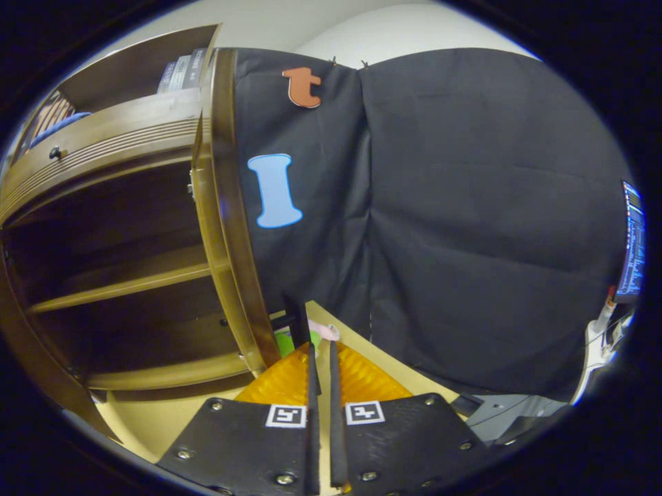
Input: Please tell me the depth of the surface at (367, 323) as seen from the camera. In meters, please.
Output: It's about 1.238 m away.
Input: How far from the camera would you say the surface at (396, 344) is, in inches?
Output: Maybe 44.1 in.
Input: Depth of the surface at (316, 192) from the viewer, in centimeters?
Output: Roughly 85.4 cm.
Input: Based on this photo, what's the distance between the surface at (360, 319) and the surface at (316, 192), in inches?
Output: Roughly 32.8 in.
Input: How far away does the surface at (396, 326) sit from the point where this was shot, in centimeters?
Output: I'd say 110.3 cm.
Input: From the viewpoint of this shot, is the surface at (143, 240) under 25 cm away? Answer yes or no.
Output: No
